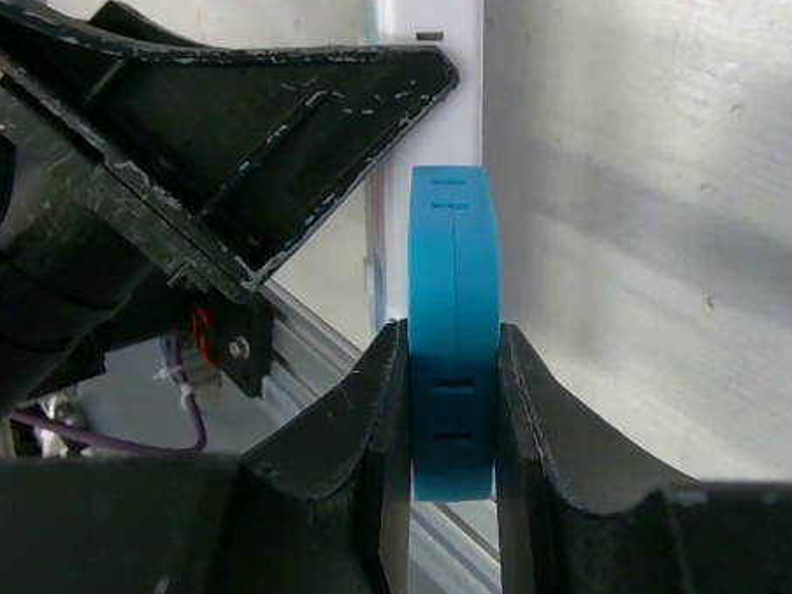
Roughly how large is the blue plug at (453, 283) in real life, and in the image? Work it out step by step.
True size ≈ 6.9 cm
Edge pixels: (453, 166), (453, 501)
Apparent size = 501 − 166 = 335 px
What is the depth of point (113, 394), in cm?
64.4
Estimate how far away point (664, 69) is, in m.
0.209
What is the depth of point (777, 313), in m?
0.202
